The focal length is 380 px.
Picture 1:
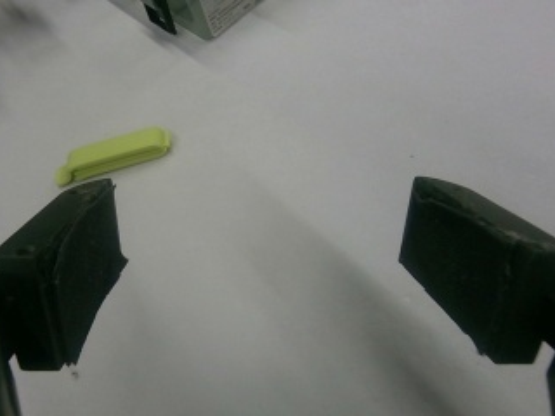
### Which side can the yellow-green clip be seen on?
Left

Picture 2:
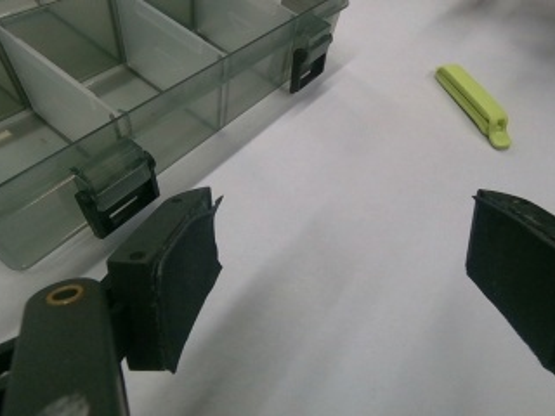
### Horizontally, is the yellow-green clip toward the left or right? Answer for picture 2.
Right

